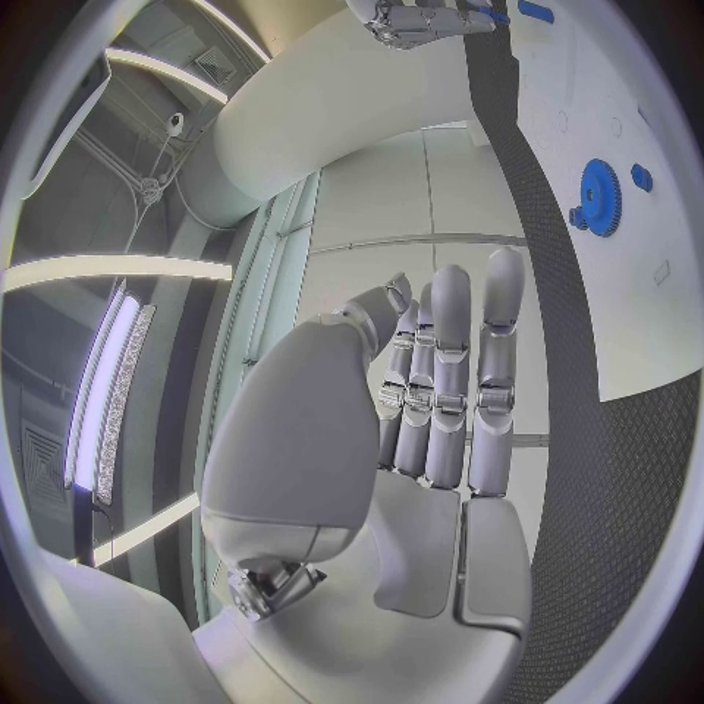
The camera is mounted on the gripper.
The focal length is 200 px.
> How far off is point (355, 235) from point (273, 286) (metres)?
About 0.969 metres.
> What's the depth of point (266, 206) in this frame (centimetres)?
About 163.2 centimetres.
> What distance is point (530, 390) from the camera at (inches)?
About 25.1 inches.
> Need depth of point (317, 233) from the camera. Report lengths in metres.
About 1.283 metres.
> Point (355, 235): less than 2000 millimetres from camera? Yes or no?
Yes.
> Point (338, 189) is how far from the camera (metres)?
About 1.270 metres.
